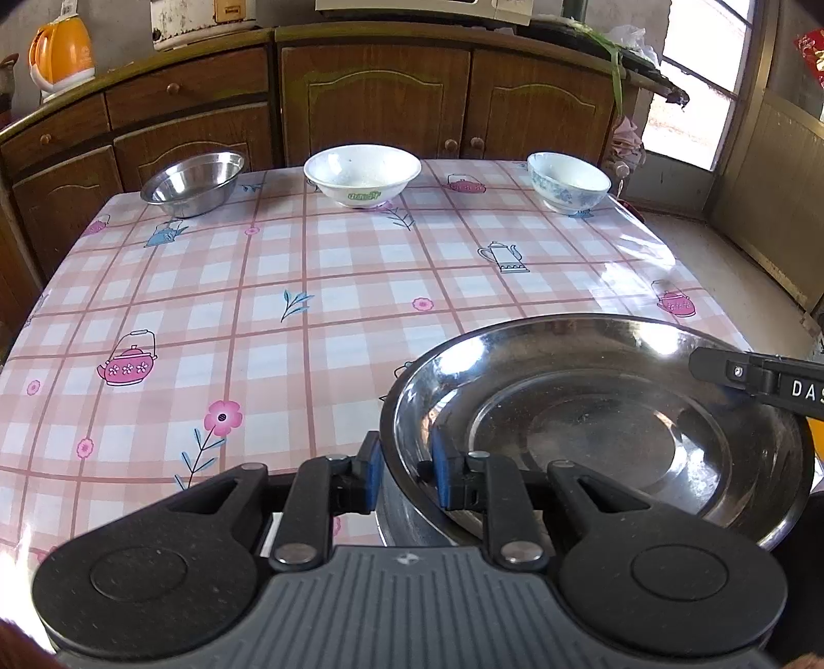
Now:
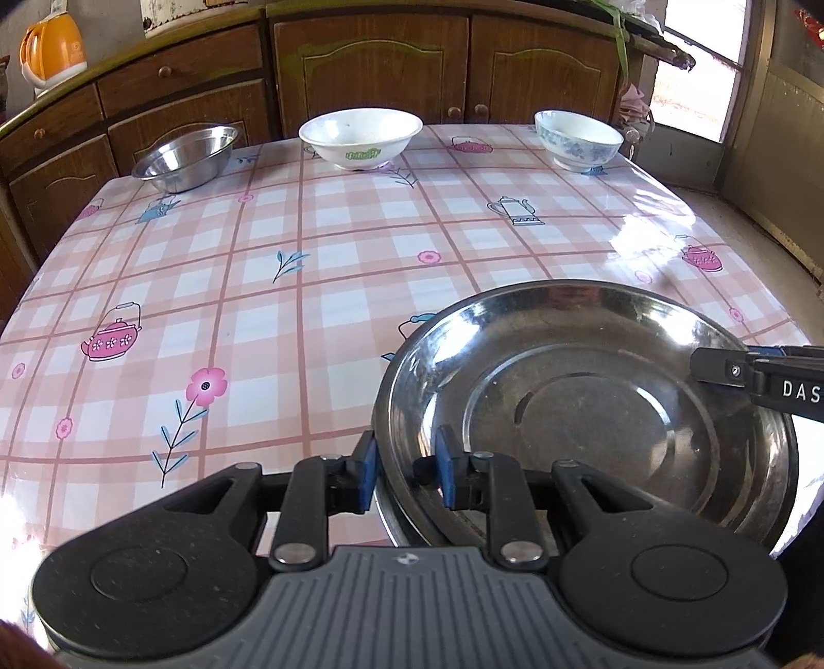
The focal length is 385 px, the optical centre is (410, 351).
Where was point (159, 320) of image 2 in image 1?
[174, 350]
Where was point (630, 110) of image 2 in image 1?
[622, 143]
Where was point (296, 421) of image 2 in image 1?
[306, 452]
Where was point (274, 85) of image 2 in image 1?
[278, 109]
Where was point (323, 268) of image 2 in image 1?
[326, 311]
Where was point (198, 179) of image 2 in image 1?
[205, 206]
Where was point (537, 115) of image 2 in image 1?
[530, 157]
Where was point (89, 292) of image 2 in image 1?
[101, 315]
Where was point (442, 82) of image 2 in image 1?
[441, 114]
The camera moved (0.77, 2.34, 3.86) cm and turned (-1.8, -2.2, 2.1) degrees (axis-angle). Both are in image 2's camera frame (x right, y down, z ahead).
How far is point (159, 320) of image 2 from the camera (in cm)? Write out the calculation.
Same point in image 1: (174, 350)
Lens distortion: too large to triangulate
Estimated depth ~ 27.5 cm
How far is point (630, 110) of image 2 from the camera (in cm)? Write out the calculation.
Same point in image 1: (622, 143)
Lens distortion: too large to triangulate
Estimated depth ~ 82.3 cm
